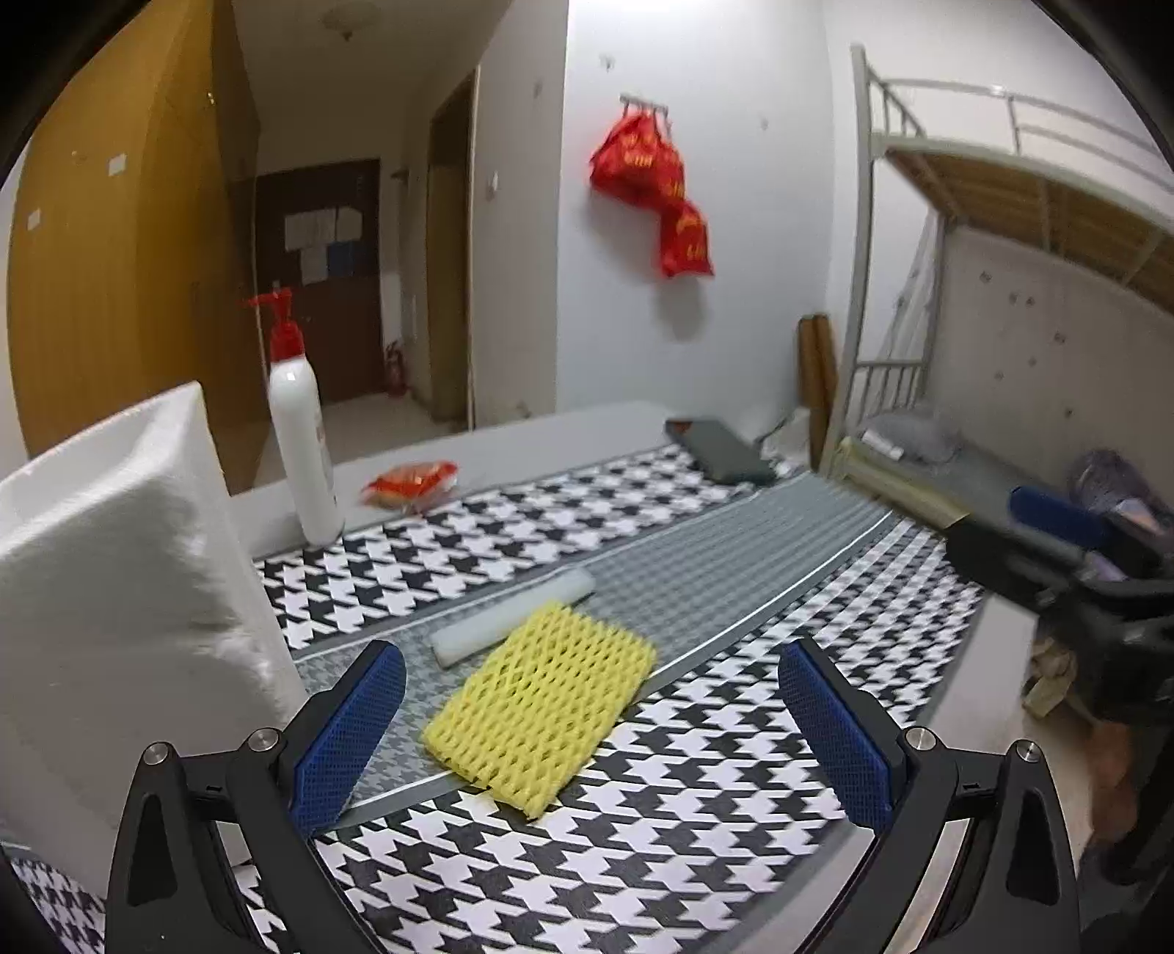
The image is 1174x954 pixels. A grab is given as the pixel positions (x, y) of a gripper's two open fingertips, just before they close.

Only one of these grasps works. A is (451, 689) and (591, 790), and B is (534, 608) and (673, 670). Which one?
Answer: A

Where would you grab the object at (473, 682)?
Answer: [[475, 664], [626, 744]]

